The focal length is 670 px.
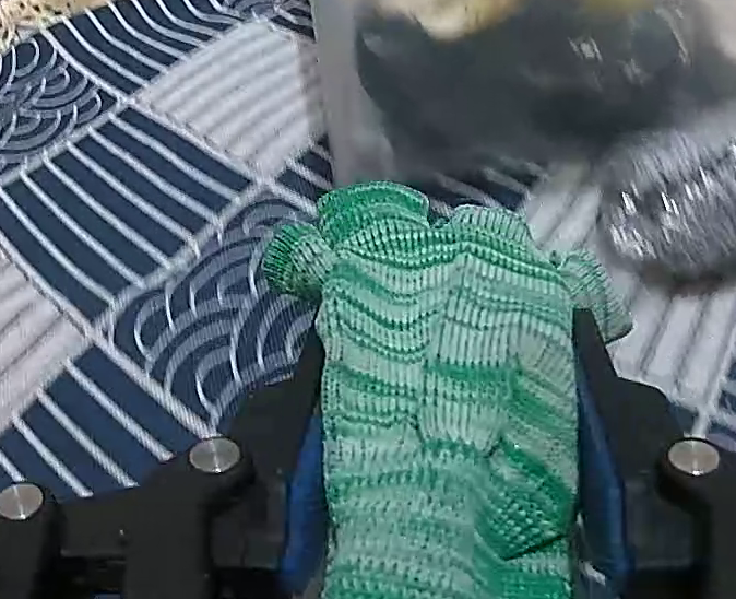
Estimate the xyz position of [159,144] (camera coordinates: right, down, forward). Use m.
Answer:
(-0.073, -0.050, 0.220)

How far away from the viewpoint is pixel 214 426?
0.525 feet

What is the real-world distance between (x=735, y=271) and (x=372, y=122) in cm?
11.7

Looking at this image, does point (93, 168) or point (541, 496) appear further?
point (93, 168)

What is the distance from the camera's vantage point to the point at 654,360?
0.548ft

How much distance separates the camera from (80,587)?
76 mm

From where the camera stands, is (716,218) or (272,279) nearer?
(272,279)

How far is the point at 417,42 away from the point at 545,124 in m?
0.05

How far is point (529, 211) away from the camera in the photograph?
19.8 cm

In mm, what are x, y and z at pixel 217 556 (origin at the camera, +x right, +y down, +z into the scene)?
(-18, 31, 74)

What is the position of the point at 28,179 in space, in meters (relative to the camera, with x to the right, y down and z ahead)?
(-0.118, -0.035, 0.208)

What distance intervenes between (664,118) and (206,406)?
16.2 cm

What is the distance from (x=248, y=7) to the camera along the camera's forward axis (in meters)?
0.28

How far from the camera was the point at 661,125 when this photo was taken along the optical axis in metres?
0.20

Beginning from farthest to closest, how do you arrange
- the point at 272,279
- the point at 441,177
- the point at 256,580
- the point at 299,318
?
the point at 441,177 > the point at 299,318 > the point at 272,279 > the point at 256,580

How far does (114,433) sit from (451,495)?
10.4 centimetres

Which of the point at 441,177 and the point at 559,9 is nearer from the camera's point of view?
the point at 559,9

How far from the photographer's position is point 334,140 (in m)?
0.18

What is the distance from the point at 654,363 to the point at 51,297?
0.17 meters

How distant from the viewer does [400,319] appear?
104 mm

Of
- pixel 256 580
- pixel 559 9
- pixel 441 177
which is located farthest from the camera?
pixel 441 177

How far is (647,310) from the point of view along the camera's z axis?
0.18m

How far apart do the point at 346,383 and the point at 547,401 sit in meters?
0.03
